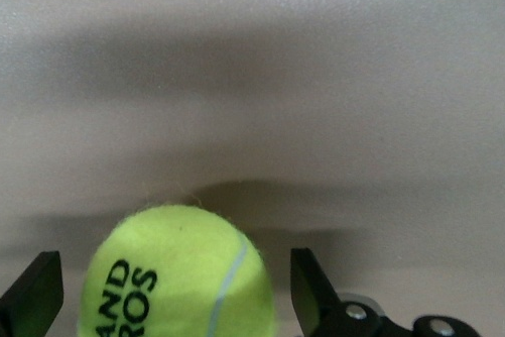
Measured from the fingertips, the ball at pixel column 176, row 283 is 5 cm away.
